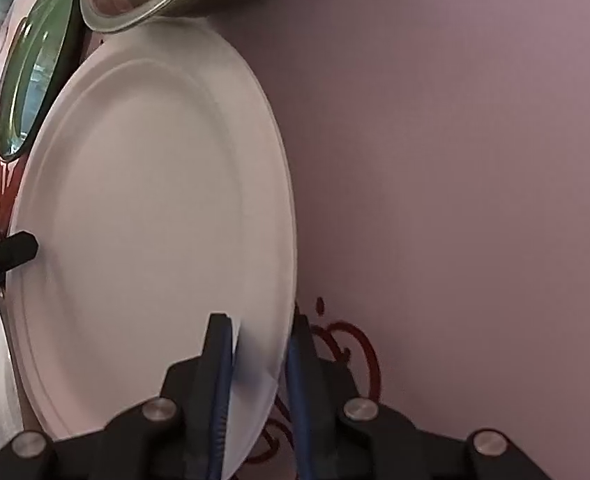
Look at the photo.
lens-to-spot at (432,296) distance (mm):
112
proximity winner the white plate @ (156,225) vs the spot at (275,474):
spot at (275,474)
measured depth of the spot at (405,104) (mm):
119
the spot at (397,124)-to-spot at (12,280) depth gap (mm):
107
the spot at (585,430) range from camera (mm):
82
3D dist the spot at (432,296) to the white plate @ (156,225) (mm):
112
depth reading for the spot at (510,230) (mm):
100
